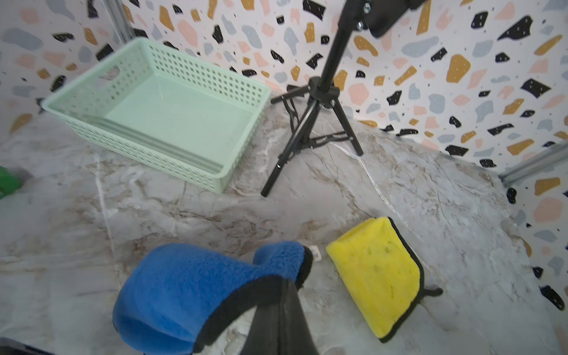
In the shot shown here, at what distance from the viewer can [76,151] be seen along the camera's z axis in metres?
0.391

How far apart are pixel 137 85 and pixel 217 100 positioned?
188 millimetres

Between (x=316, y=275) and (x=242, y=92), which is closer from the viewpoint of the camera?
(x=316, y=275)

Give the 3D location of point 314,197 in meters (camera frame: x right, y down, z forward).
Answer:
(0.075, 0.044, 0.432)

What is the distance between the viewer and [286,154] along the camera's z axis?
14.97 inches

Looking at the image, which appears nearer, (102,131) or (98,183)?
(102,131)

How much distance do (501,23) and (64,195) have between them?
0.845 m

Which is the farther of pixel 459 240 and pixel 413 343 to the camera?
pixel 459 240

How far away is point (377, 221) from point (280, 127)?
0.986 ft

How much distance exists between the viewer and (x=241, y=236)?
366 millimetres

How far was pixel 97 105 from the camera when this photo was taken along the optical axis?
409mm

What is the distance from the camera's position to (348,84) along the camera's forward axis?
536 millimetres

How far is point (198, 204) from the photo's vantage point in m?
0.382

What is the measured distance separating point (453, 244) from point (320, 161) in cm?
33.4

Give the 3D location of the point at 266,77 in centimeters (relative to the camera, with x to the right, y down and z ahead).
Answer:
(-3.9, -26.8, 58.4)

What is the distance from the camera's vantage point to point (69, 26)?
471mm

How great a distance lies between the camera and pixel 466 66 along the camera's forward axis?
17.02 inches
